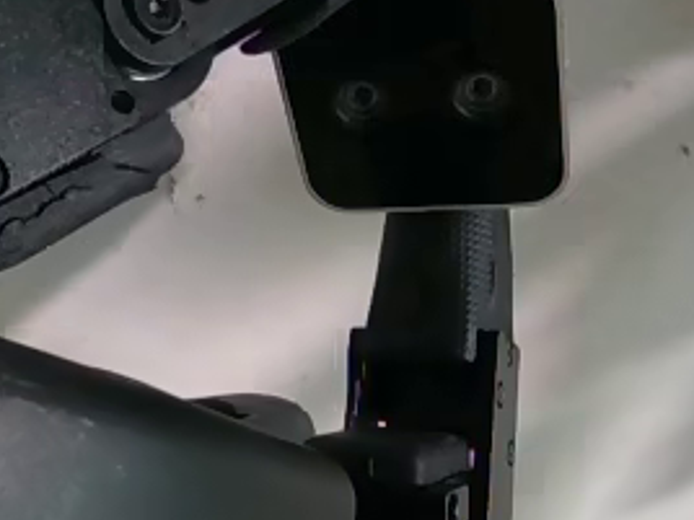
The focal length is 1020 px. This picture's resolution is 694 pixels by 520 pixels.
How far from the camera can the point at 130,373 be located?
275mm

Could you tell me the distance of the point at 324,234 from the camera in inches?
9.90

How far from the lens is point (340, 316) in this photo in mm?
279

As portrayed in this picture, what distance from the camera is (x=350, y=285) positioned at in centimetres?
27.0

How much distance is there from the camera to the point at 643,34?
0.227 meters

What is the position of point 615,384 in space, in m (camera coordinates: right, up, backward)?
(0.087, -0.040, -0.341)

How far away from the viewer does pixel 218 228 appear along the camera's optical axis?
24.2 cm

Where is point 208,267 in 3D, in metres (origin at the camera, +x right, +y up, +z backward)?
(-0.034, -0.002, -0.251)

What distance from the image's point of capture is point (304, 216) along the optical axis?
0.803 ft

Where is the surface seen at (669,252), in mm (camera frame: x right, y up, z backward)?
(90, 2, -292)

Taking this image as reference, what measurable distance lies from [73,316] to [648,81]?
149 mm

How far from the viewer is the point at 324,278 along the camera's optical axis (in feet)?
0.870

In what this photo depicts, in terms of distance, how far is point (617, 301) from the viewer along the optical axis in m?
0.304
